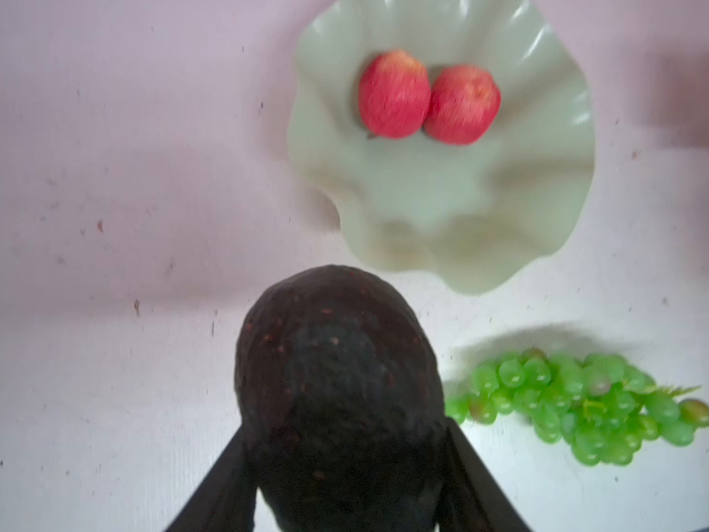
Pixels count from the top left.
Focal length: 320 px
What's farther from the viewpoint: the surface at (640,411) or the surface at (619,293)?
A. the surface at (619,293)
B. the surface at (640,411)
A. the surface at (619,293)
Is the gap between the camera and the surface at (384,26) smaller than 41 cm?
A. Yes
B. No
A. Yes
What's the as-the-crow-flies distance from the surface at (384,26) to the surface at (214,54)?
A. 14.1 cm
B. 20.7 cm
A. 14.1 cm
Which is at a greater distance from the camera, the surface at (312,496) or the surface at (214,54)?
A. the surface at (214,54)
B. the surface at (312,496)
A. the surface at (214,54)
